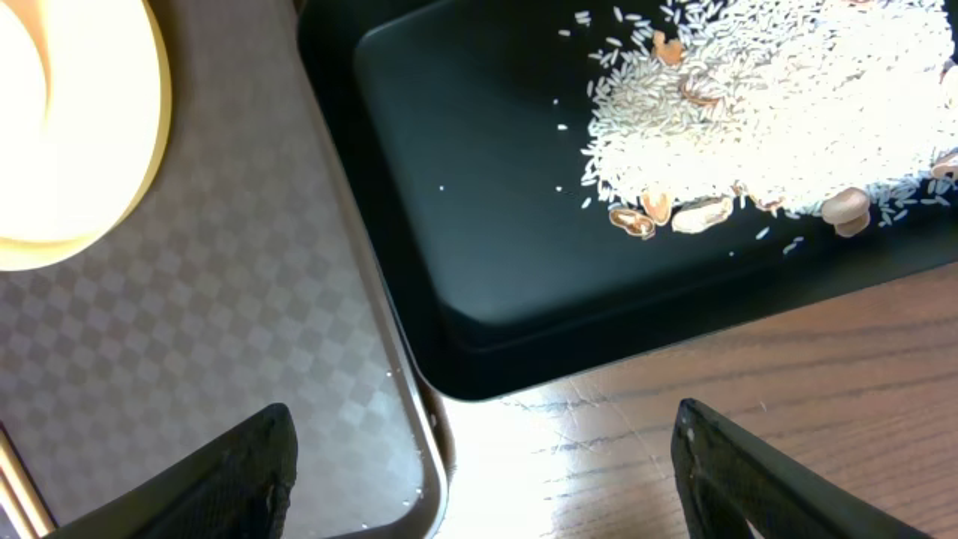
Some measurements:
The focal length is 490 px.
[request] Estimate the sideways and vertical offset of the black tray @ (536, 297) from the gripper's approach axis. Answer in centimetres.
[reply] right 3.0 cm, down 4.3 cm
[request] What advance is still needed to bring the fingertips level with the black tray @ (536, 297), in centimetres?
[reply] about 14.2 cm
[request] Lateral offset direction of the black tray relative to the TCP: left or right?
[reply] right
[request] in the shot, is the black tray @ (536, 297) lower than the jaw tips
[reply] no
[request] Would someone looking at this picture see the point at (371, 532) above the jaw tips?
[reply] no
